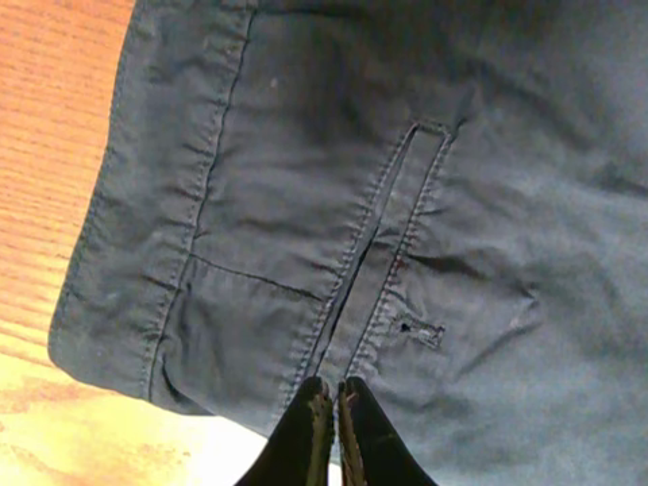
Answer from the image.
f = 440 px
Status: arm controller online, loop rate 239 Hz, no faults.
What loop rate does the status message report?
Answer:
239 Hz
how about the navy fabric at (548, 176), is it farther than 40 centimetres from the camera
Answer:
no
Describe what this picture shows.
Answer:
A dark blue-grey garment with stitched seams lies on a wooden surface, with the tips of a dark gripper at the bottom of the view.
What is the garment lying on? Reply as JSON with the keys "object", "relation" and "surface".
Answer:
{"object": "garment", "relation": "on", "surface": "wooden surface"}
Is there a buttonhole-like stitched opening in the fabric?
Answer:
Yes, there is a small one.
